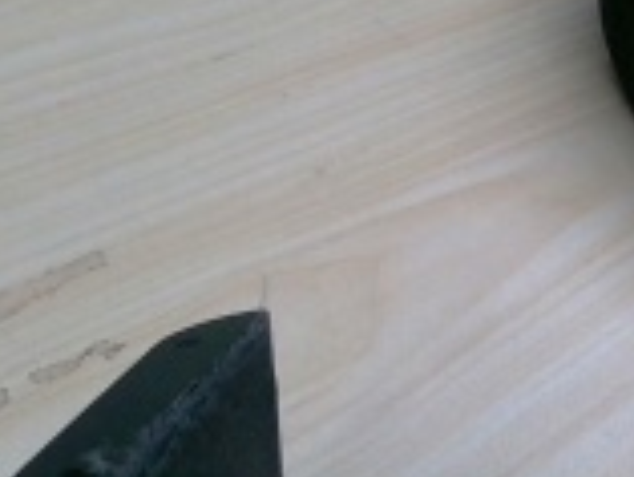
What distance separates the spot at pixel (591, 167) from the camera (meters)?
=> 0.225 m
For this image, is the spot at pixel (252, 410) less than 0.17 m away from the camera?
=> Yes
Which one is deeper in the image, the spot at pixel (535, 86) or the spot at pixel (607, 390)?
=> The spot at pixel (535, 86)
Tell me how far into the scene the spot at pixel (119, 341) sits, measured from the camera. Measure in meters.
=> 0.202 m
